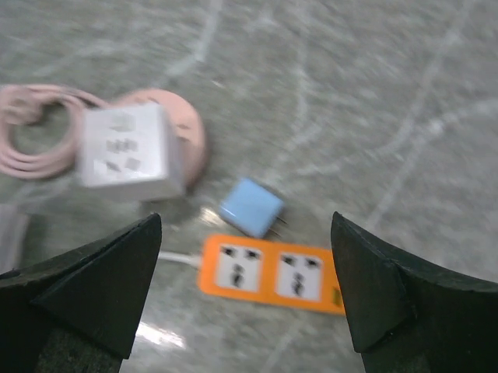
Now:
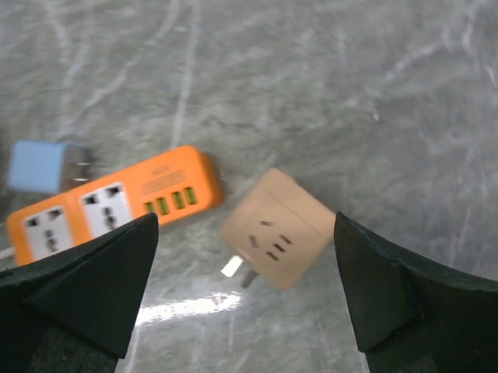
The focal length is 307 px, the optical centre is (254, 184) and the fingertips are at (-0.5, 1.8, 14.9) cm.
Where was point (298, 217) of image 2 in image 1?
out of view
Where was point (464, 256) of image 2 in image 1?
out of view
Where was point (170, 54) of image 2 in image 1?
[382, 171]
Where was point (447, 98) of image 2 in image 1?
out of view
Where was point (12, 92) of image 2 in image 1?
[241, 129]
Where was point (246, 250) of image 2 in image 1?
out of view
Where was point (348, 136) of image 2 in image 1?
out of view
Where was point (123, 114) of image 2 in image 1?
[324, 196]
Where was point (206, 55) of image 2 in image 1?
[411, 188]
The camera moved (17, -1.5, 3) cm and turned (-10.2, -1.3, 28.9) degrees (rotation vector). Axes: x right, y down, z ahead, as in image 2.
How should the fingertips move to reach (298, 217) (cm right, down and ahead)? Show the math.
Same point in image 1: out of view, so can't triangulate
Depth: about 18.2 cm
Right of the camera = (x - centre x) * depth / focal length = (298 - 254) * 18.2 / 307 = 2.6 cm
Down from the camera = (y - centre y) * depth / focal length = (217 - 184) * 18.2 / 307 = 2.0 cm
Offset = (right, down, depth) - fingertips = (2.6, 2.0, 18.2) - (-0.5, 1.8, 14.9) = (3.1, 0.2, 3.3) cm
Between the fingers? no
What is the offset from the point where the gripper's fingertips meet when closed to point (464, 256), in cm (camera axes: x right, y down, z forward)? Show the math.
Same point in image 1: out of view, so can't triangulate
Depth: about 22.5 cm
Right of the camera: about 15.6 cm
Down from the camera: about 5.4 cm
Offset = (right, down, depth) - fingertips = (15.6, 5.4, 22.5) - (-0.5, 1.8, 14.9) = (16.1, 3.6, 7.6) cm
Between the fingers? no
